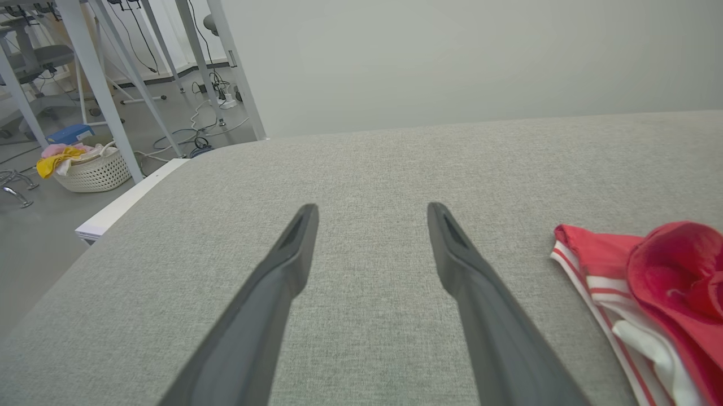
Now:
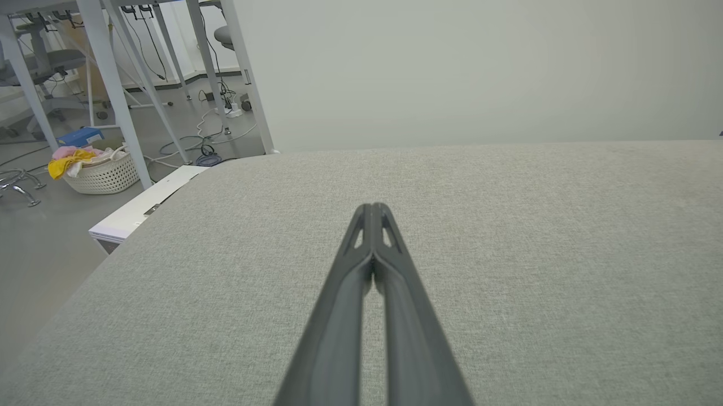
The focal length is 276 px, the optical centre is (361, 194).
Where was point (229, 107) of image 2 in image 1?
[223, 98]
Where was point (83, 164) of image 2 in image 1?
[72, 162]
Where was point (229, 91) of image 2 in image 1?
[223, 82]
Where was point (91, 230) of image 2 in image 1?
[78, 229]
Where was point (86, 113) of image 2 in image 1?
[78, 110]
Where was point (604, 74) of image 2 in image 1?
[623, 41]
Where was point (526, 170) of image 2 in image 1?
[547, 146]
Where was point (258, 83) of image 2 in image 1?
[245, 68]
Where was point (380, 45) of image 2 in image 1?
[375, 16]
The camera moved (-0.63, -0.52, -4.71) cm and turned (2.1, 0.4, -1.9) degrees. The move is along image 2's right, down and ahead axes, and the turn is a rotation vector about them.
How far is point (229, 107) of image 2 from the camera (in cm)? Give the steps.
Same point in image 1: (223, 98)
Lens distortion: small
Without the rotation = (223, 98) rotated by (-2.1, -0.4, 1.9) degrees = (225, 104)
Shift in x = 225 − 229 = -4 px, too small to triangulate
Depth by eye ≈ 193.6 cm
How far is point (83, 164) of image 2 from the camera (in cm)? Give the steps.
Same point in image 1: (72, 162)
Lens distortion: too large to triangulate
Depth by eye ≈ 106.4 cm
